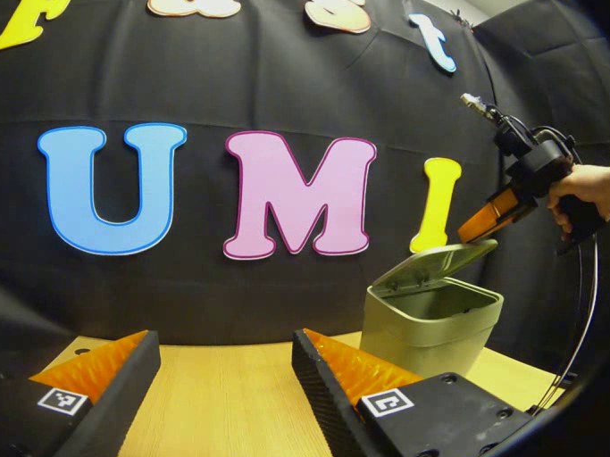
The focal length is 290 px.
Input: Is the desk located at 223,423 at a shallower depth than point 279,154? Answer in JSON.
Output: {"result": true}
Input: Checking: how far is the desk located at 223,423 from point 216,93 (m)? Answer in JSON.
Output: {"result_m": 0.715}
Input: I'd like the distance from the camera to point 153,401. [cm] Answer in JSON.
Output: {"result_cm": 39.9}
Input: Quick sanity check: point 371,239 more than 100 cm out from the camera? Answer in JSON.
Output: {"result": false}
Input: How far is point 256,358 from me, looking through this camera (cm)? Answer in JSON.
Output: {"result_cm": 63.7}
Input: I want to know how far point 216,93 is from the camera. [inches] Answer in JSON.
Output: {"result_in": 19.0}
